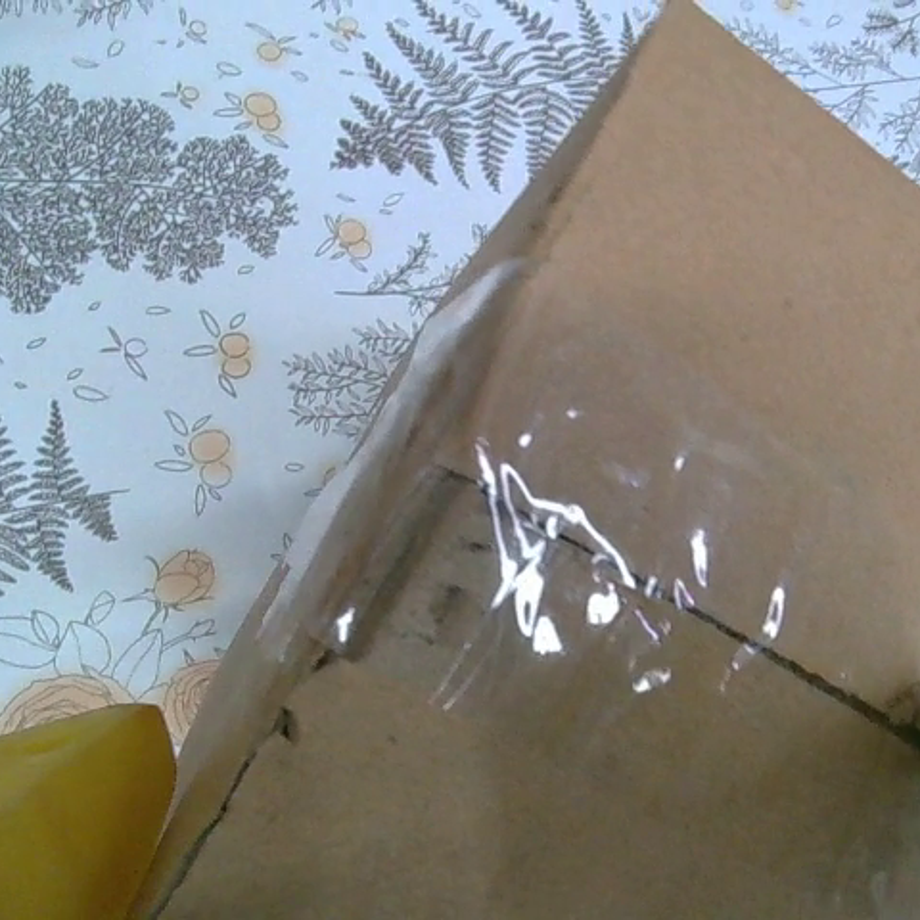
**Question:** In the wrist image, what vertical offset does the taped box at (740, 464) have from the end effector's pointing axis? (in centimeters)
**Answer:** Up 2.8 centimeters.

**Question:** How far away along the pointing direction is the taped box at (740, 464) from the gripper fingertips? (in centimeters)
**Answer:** Approximately 2.1 centimeters.

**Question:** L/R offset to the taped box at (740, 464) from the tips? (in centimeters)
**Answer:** Right 2.6 centimeters.

